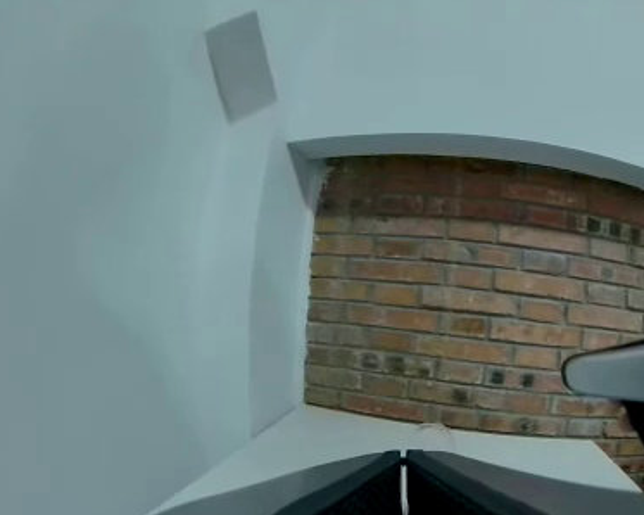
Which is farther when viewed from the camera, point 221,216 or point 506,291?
point 221,216

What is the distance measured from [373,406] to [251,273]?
0.435 meters

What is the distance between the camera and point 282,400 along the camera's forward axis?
1.961 feet

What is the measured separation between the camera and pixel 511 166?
548 millimetres

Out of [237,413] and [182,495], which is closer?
[182,495]

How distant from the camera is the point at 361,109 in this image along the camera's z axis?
1.876 feet

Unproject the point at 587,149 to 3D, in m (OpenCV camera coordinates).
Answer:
(0.502, -0.264, 0.357)

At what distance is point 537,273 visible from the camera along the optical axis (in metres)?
0.476

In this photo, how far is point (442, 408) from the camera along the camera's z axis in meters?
0.506

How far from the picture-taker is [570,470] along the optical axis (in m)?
0.235

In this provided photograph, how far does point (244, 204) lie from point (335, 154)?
0.844 feet

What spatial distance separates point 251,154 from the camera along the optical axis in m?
0.612

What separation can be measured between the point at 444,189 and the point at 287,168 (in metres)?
0.382

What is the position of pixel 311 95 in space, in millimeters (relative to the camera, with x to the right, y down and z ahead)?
(-41, -393, 634)

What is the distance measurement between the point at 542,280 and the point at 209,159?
0.824 m

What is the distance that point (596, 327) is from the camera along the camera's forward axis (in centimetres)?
38.2

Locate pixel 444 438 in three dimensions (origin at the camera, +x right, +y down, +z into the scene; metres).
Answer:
(0.261, 0.404, 0.446)

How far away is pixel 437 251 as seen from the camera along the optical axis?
589 mm

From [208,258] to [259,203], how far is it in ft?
0.556

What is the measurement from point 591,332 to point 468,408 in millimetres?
367
